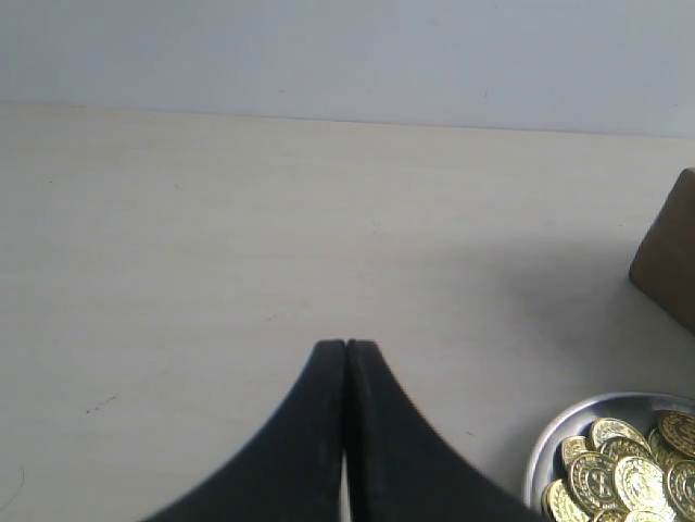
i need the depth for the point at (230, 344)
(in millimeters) About 350 mm.
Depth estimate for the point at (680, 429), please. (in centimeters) Roughly 30 cm.
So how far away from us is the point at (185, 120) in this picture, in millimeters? Depth: 637 mm.
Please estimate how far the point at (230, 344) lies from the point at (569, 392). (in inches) Straight line: 9 in.
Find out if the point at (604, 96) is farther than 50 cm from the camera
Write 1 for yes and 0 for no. 1
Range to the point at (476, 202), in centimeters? It's 53 cm away.
